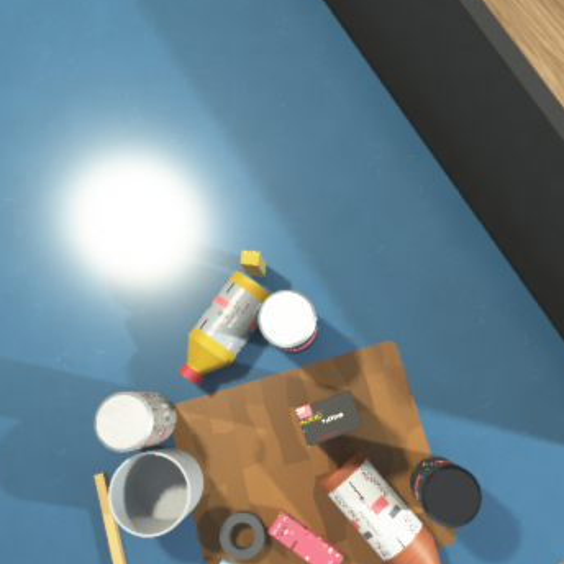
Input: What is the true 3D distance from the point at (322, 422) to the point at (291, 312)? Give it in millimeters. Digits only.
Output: 127
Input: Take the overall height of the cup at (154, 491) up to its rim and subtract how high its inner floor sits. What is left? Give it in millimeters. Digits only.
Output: 86
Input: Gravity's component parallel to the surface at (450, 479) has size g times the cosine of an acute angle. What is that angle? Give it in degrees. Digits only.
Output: 90
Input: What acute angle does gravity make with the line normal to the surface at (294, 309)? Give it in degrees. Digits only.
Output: 0
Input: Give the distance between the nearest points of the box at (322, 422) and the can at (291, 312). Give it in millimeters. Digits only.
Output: 66
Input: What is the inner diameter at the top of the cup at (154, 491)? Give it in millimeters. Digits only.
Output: 87
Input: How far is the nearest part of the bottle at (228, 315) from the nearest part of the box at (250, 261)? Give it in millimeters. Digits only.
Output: 7
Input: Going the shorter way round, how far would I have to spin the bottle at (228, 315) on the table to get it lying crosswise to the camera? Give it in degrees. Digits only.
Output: 54
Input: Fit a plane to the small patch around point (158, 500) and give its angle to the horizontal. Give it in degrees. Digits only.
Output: 0
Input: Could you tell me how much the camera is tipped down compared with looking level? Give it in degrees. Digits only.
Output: 80
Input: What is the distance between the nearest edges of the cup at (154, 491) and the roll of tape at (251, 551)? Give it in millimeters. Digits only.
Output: 41
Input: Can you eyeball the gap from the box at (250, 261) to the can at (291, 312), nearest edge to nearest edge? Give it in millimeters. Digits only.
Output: 45
